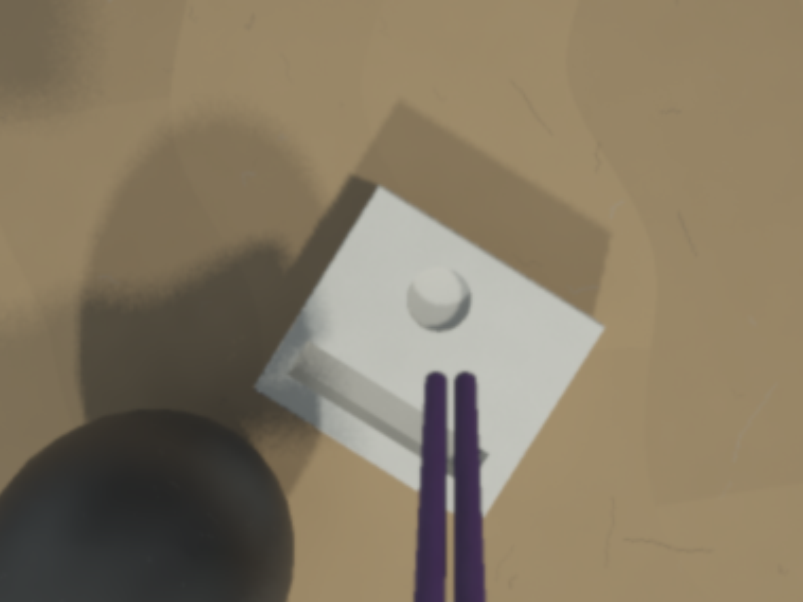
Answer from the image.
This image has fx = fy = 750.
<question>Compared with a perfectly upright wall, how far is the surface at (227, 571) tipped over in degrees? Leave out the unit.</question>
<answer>39</answer>
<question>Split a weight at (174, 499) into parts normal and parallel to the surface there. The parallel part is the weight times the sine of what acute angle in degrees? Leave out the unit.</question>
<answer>51</answer>
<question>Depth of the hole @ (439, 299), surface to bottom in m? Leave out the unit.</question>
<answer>0.005</answer>
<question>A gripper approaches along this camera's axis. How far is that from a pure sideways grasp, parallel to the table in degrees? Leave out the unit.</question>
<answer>82</answer>
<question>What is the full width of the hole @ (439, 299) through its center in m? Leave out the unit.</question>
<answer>0.016</answer>
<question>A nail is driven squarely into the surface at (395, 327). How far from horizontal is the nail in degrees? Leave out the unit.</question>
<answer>90</answer>
